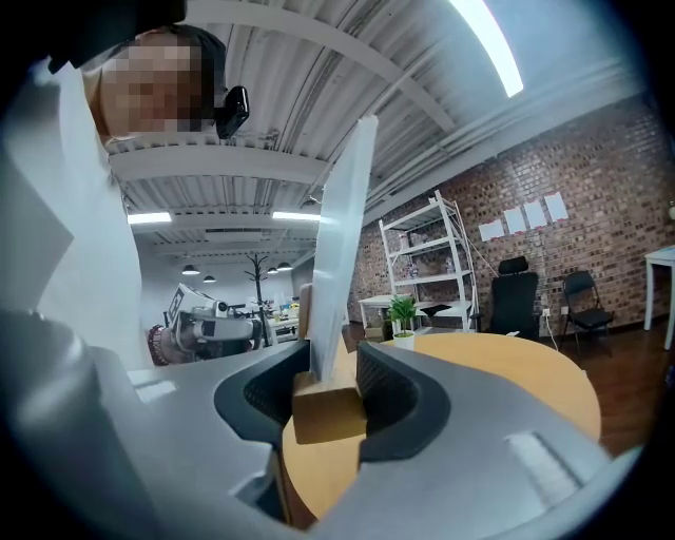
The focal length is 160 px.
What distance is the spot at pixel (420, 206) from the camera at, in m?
2.52 m.

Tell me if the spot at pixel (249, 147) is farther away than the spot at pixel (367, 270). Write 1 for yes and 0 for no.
0

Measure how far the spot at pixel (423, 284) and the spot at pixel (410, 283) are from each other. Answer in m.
0.66 m.

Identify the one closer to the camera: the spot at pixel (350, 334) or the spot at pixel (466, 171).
The spot at pixel (466, 171).

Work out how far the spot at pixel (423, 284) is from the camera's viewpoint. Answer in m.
2.55 m.

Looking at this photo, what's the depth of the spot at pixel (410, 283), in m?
2.10 m.

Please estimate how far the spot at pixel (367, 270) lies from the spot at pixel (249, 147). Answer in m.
3.35 m.

